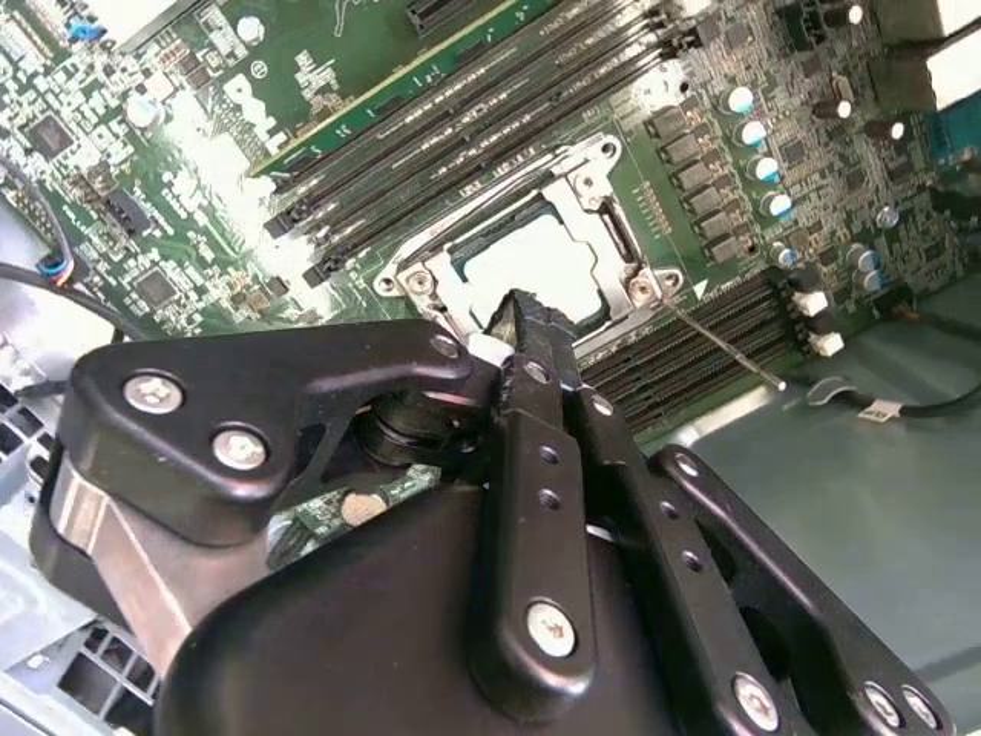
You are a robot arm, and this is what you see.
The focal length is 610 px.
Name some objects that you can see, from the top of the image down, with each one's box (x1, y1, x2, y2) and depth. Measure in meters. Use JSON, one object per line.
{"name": "green RAM module", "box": [250, 0, 559, 176], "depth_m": 0.179}
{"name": "green motherboard", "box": [0, 0, 966, 434], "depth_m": 0.209}
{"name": "black cable", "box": [0, 152, 75, 268], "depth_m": 0.203}
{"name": "black cable", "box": [0, 264, 146, 340], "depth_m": 0.209}
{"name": "black cable", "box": [895, 307, 981, 343], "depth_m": 0.212}
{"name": "black cable", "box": [788, 376, 981, 419], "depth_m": 0.226}

